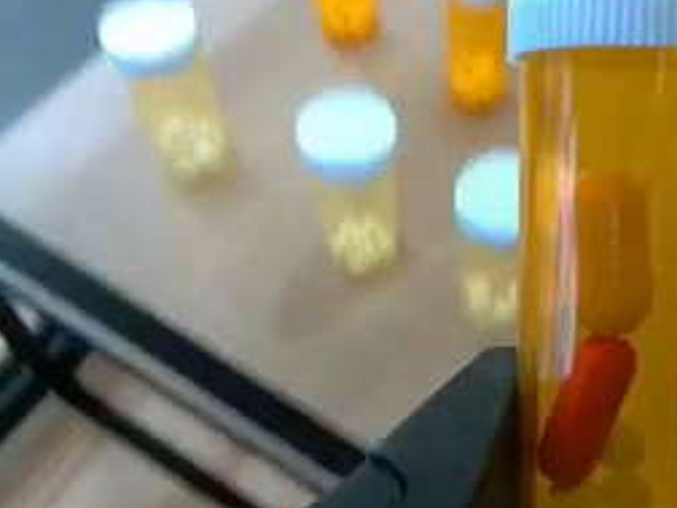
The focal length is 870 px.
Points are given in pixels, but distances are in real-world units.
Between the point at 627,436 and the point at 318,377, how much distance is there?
185 mm

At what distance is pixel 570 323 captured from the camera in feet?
0.277

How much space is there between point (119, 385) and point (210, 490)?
6.9 centimetres

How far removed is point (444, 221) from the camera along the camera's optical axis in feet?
0.937

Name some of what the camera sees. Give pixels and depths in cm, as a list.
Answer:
- orange medicine bottle [624, 262]: 8.1 cm

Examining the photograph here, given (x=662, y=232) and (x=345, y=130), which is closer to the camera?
(x=662, y=232)

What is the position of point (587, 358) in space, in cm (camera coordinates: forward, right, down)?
(8.3, 2.4, 1.0)

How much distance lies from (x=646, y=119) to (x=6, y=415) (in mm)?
394

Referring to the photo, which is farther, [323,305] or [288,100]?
[288,100]

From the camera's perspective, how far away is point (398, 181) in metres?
0.297

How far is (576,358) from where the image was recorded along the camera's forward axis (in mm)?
84

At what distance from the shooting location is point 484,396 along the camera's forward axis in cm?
8.8

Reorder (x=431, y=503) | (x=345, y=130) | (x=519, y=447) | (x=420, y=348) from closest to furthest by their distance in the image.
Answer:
(x=431, y=503), (x=519, y=447), (x=345, y=130), (x=420, y=348)

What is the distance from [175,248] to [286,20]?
0.104 metres

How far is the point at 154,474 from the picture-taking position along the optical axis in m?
0.409

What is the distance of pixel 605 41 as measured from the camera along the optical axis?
0.079 meters

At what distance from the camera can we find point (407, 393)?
0.257 m

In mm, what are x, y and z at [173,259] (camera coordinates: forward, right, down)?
(290, -49, 2)
